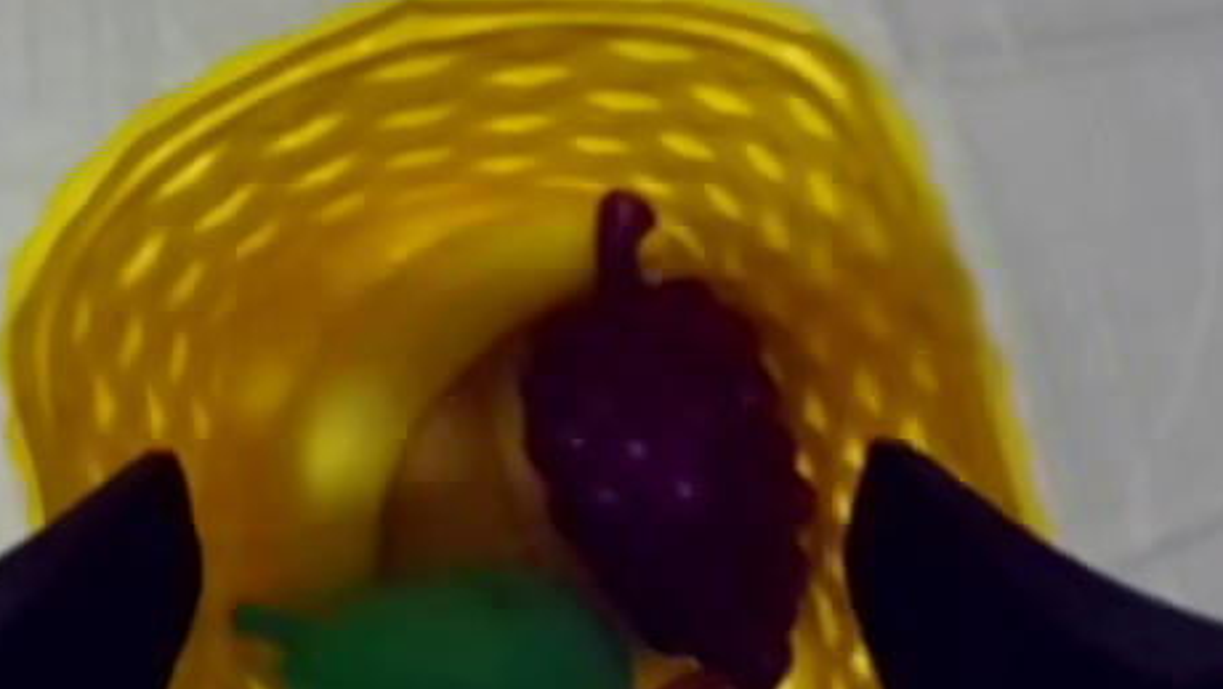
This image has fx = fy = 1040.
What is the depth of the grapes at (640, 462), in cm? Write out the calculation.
True span ≈ 6.1 cm
Opposite edges: (546, 498), (784, 407)
Span in pixels = √((784 - 546)² + (498 - 407)²) = 255 px
Distance = focal length × true span / span in pixels = 1040 × 6.1 / 255 = 24.9 cm
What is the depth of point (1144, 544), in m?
0.282
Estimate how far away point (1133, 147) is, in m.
0.315
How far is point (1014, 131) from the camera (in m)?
0.311
